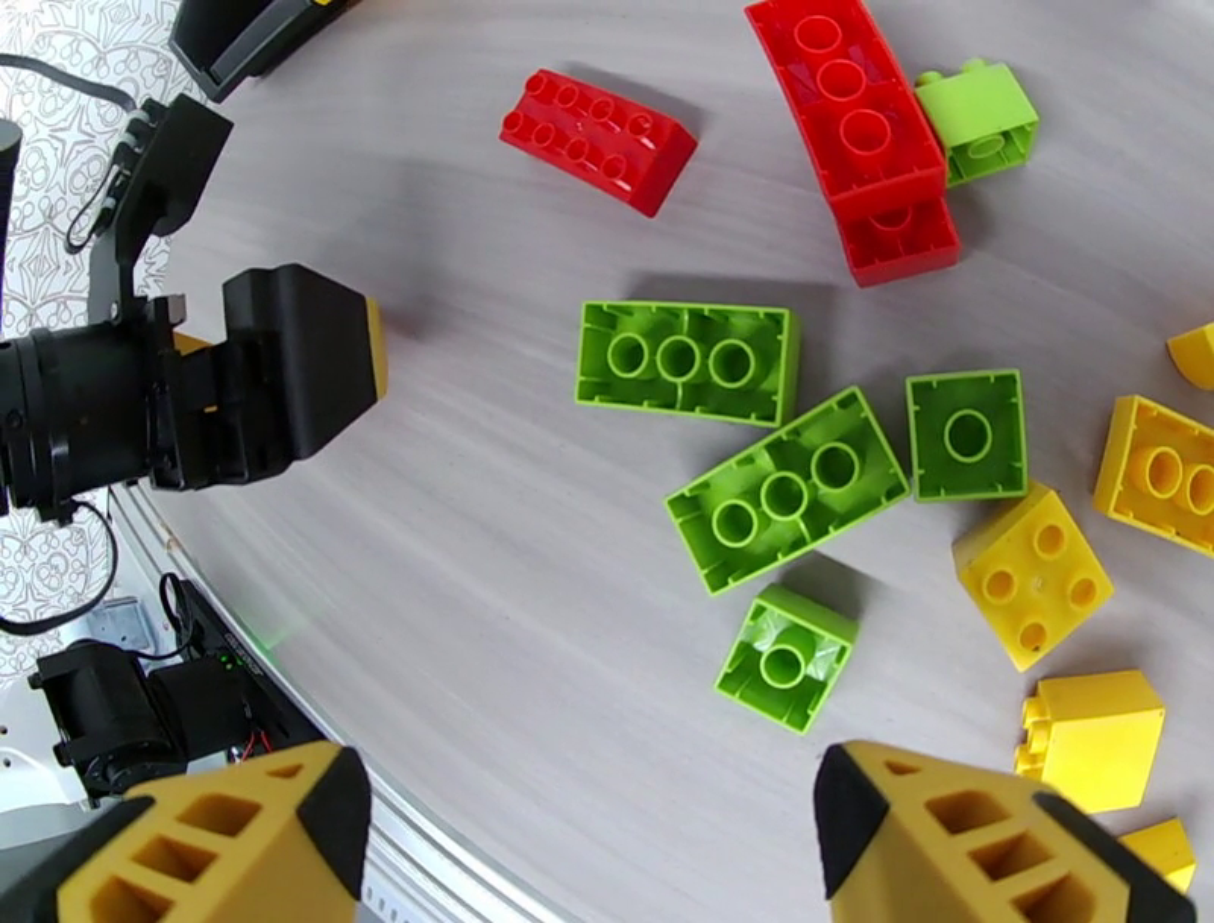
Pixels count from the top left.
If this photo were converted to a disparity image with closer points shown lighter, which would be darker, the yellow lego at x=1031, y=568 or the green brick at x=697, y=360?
The green brick.
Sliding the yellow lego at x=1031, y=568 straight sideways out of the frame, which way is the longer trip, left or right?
Left.
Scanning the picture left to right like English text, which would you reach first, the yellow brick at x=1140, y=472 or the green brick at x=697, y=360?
The green brick.
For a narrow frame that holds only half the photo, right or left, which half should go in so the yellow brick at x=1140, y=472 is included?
Right.
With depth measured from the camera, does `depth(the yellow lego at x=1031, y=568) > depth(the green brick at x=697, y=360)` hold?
No.
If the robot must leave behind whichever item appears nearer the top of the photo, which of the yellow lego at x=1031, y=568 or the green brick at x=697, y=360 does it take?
The yellow lego.
